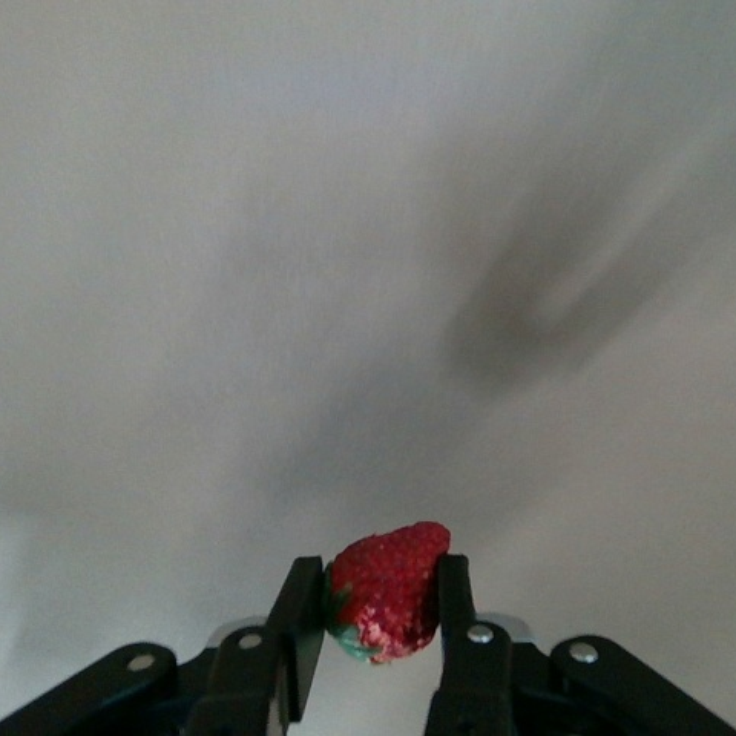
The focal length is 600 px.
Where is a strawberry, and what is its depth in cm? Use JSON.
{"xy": [387, 589], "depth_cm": 14.5}
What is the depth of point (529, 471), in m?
0.233
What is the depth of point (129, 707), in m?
0.099
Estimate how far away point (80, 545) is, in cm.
26.9
